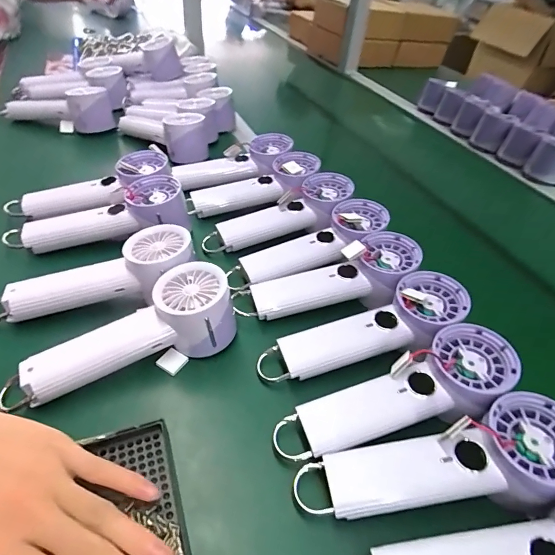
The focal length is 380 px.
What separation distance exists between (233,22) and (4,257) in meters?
1.643

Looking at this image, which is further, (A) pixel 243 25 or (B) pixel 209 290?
(A) pixel 243 25

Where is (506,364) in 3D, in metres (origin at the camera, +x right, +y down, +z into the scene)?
(0.183, 0.070, 0.306)

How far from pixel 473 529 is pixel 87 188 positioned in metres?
0.500

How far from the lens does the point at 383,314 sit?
1.169 feet

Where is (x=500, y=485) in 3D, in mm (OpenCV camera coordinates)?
(148, 138, 254)

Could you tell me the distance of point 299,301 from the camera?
15.25 inches

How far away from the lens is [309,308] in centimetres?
39.2

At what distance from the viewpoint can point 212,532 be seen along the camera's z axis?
0.889 feet

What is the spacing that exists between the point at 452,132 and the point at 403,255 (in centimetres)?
58.4

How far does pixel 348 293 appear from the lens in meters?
0.392

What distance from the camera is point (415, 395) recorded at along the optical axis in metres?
0.297

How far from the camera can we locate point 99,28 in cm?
131.1

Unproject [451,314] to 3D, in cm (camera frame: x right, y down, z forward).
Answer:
(15.8, 3.4, 34.7)

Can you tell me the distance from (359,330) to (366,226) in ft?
0.504

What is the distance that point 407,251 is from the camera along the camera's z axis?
0.406m

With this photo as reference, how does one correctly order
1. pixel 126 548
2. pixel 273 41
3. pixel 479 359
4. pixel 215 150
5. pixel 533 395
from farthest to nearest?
pixel 273 41 > pixel 215 150 > pixel 479 359 > pixel 533 395 > pixel 126 548

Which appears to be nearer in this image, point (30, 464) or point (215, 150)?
point (30, 464)

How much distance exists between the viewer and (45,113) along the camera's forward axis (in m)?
0.658

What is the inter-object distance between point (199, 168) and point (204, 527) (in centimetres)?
44.8

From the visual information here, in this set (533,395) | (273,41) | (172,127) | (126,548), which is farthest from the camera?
(273,41)

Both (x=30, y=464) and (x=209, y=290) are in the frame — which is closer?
(x=30, y=464)

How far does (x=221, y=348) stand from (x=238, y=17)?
5.974 feet
